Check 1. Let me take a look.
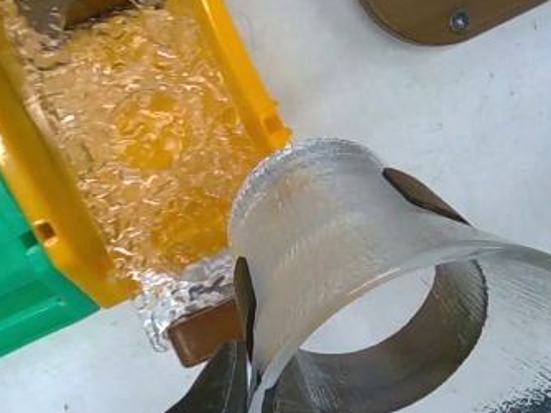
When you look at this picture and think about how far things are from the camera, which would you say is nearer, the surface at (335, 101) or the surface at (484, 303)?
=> The surface at (484, 303)
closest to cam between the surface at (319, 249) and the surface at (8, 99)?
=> The surface at (319, 249)
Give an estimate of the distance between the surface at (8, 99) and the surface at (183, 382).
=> 7.8 inches
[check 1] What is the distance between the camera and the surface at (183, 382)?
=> 15.6 inches
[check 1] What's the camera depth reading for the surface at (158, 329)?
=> 10.7 inches
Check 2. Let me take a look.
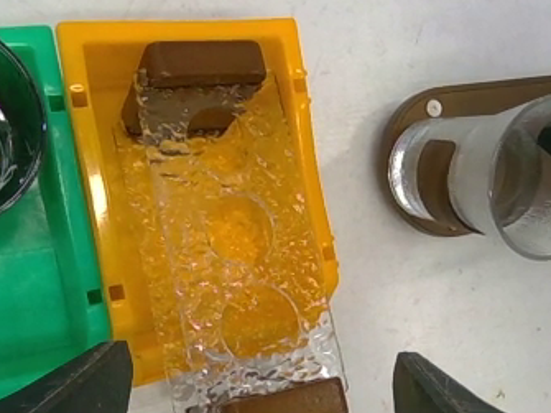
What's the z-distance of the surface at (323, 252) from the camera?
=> 13.5 inches
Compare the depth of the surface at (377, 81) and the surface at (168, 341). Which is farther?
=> The surface at (377, 81)
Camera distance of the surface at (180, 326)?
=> 11.6 inches
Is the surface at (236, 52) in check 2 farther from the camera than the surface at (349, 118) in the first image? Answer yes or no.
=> No
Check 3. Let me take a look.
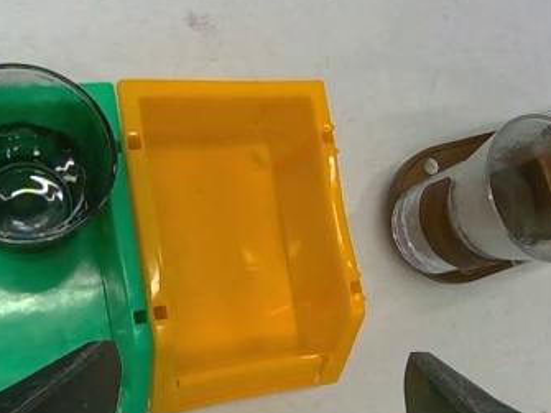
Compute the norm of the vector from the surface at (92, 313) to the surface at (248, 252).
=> 4.2 inches
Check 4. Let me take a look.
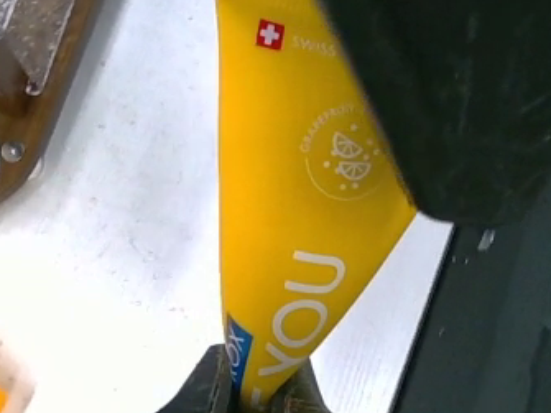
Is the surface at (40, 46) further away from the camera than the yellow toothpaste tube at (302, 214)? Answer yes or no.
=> Yes
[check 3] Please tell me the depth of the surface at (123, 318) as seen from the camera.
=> 12.9 inches
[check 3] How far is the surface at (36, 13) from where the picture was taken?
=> 16.6 inches
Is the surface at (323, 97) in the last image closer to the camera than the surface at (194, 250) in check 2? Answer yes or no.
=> Yes
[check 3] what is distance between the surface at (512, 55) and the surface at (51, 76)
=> 15.3 inches
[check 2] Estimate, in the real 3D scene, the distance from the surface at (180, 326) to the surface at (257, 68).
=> 5.2 inches
